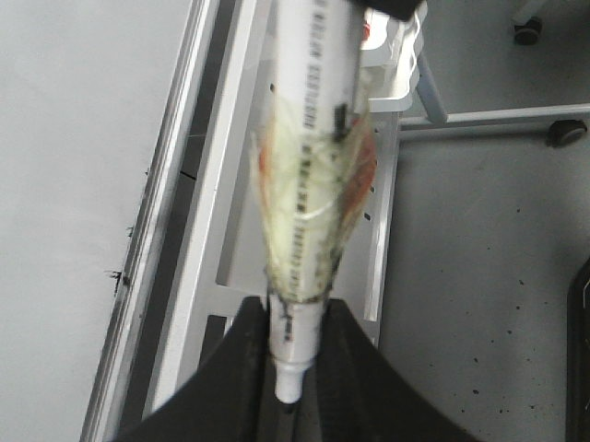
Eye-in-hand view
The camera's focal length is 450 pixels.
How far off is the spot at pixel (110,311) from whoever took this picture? 23.4 cm
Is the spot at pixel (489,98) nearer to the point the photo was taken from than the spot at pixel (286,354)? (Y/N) N
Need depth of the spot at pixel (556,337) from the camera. 84.5 cm
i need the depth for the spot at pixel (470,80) 106.3 cm
